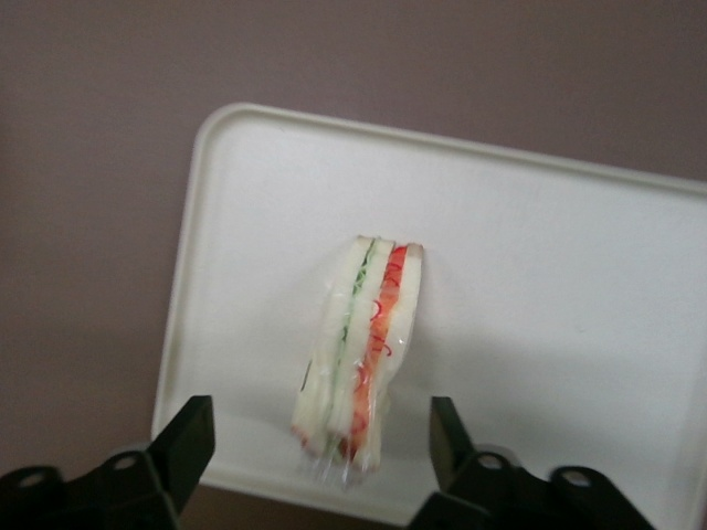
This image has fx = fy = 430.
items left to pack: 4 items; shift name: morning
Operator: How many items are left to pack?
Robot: There are 4 items left to pack.
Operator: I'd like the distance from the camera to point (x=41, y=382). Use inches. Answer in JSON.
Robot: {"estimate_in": 12.5}
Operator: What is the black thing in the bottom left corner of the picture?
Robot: A gripper finger
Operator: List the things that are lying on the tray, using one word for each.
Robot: Sandwich
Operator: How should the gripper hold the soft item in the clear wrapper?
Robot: Grip it gently by its sides so that it doesn't get squashed.
